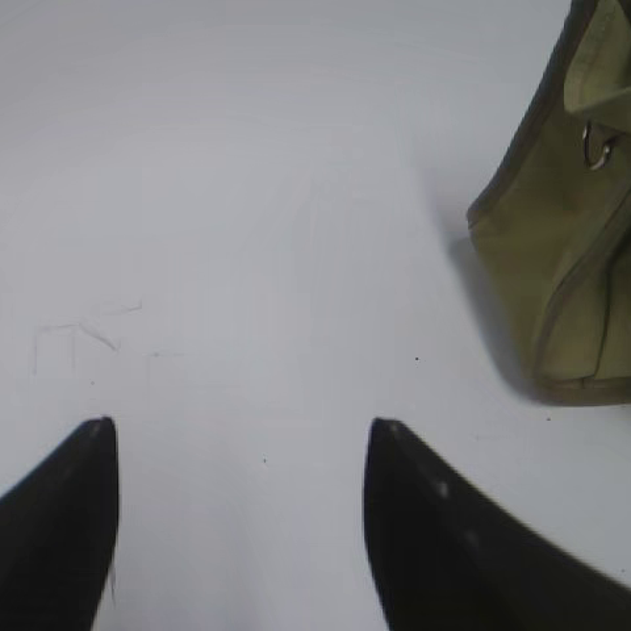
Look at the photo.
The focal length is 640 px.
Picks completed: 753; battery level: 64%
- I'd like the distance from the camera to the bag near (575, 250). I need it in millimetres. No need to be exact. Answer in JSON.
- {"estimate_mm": 259}
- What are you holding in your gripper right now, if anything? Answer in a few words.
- Nothing, the gripper is empty.
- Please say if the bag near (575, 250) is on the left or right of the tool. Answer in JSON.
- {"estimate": "right"}
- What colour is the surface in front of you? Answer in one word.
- White
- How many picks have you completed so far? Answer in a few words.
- 753 picks
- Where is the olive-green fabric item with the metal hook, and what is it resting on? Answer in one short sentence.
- The olive-green fabric item is on the white surface, at the right of the view.
